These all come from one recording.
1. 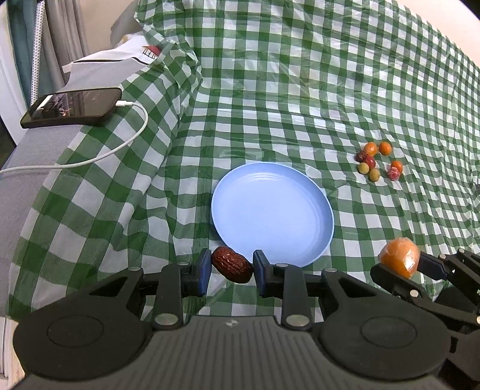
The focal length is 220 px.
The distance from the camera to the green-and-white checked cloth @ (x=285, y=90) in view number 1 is 53.7 centimetres.
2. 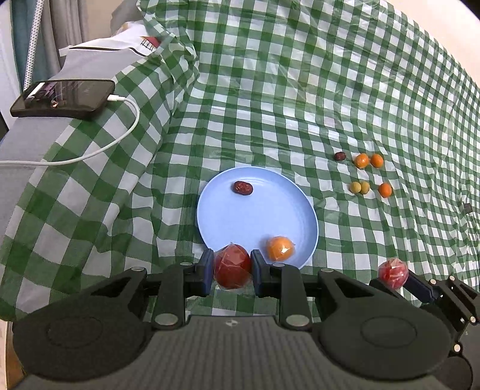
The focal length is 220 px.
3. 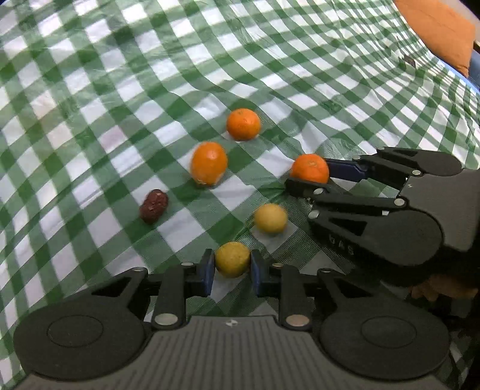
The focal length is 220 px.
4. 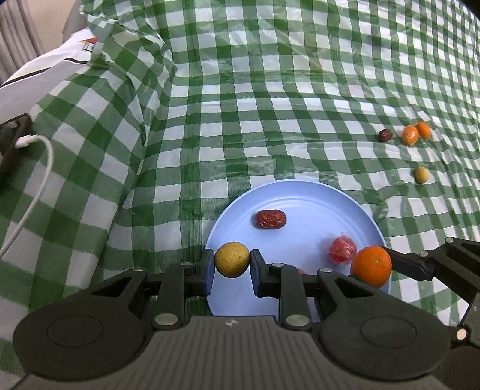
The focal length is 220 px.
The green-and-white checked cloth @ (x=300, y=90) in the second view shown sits 53.2 centimetres from the camera.
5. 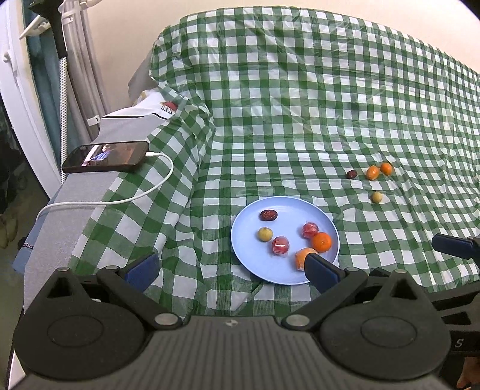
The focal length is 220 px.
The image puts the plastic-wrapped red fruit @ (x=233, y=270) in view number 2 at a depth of 13.0 centimetres.
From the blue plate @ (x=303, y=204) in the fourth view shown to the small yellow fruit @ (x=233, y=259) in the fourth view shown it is 14.2 centimetres.
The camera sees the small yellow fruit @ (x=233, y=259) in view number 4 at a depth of 13.6 centimetres.
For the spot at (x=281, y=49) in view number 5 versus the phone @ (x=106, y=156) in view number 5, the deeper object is the spot at (x=281, y=49) in view number 5.
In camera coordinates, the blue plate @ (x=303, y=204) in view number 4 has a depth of 24.9 centimetres.
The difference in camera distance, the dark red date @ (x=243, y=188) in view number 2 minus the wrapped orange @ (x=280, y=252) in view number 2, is 6.4 centimetres.
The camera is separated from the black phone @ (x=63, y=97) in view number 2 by 20.4 centimetres.
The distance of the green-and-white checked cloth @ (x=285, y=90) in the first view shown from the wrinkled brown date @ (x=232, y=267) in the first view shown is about 54.4 centimetres.
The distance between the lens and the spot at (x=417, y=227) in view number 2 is 42.5 centimetres.
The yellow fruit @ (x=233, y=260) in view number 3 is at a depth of 13.6 centimetres.
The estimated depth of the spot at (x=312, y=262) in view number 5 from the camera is 12.5 centimetres.
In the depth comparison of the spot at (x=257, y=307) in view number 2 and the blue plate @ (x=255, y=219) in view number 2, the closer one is the spot at (x=257, y=307) in view number 2.
